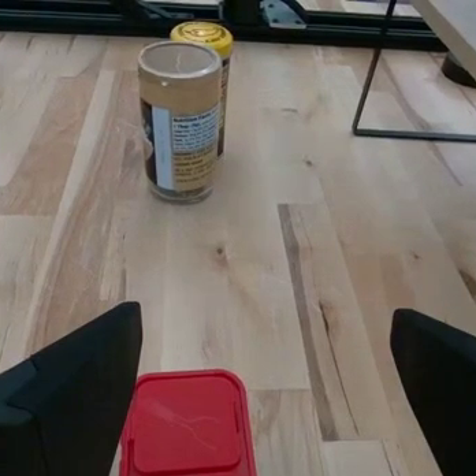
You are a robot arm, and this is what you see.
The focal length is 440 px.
(1) Determine whether the tan-lidded jar at <178, 66> is wider than 2 centimetres. True or false?
Solution: True
(2) Next: overall length of the tan-lidded jar at <178, 66>. Give it in centimetres. A rough figure will do.
Solution: It's 12 centimetres long.
(3) please estimate depth for the lid at <205, 33>
Give it in centimetres. A rough figure will do.
Solution: Maybe 34 centimetres.
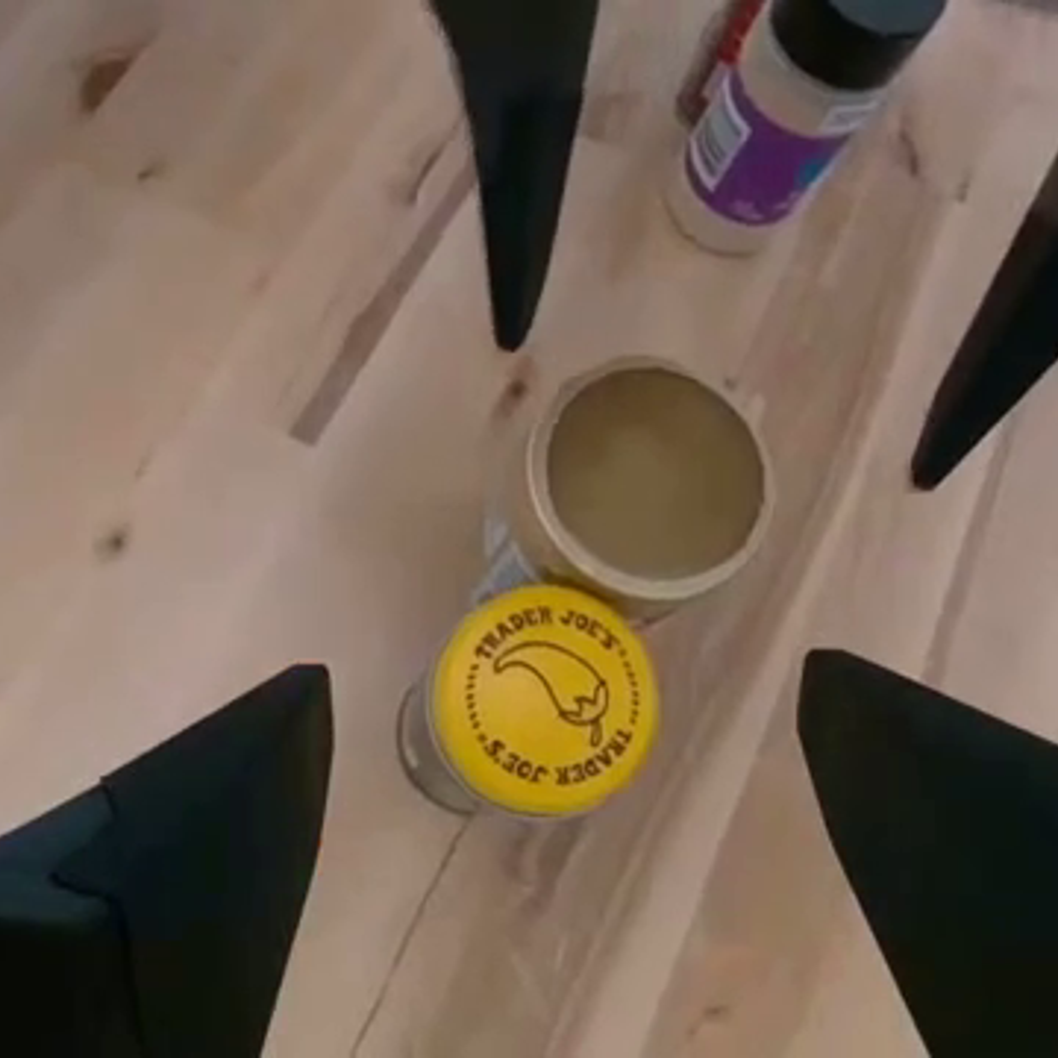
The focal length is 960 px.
(4) Determine whether the yellow lid is wider than 2 centimetres. True or false?
Solution: True
(5) please estimate depth for the yellow lid
Give it in centimetres. A rough figure will do.
Solution: Maybe 20 centimetres.
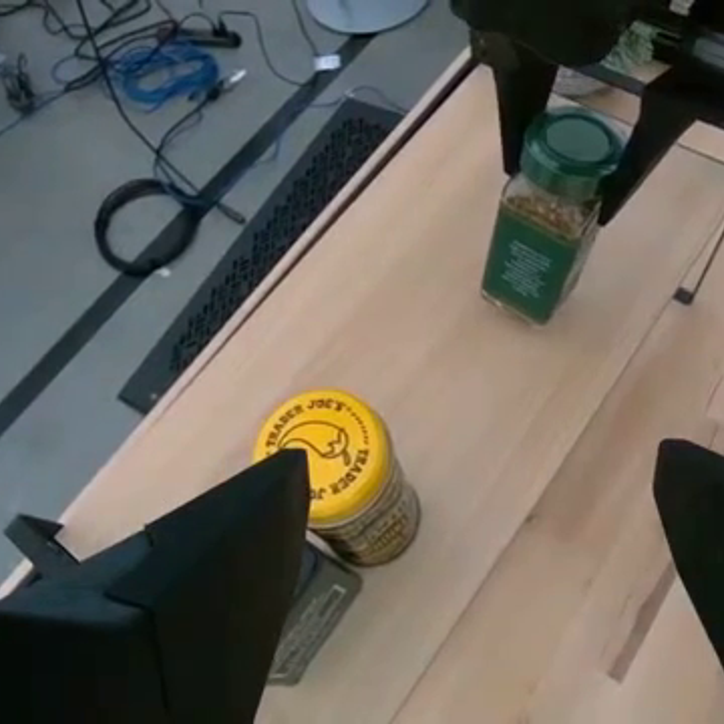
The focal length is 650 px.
(6) Determine whether the green-lidded jar at <546, 228> is wider than 2 centimetres. True or false?
Solution: True
(7) please estimate depth for the yellow-lidded jar at <367, 511>
Give it in centimetres. A rough figure will do.
Solution: Maybe 24 centimetres.
